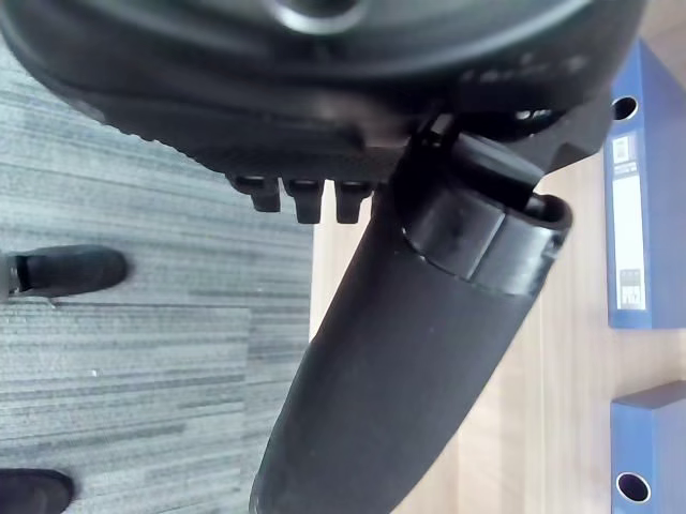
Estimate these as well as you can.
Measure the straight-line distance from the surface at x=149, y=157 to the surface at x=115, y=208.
9.8 cm.
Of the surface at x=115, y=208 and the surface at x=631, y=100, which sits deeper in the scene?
The surface at x=115, y=208.
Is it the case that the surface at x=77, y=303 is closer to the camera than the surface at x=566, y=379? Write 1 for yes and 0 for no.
0
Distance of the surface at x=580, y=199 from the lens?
30.8 cm.
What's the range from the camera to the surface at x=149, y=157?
52.2 cm.
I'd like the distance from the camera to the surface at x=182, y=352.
53.0 cm.
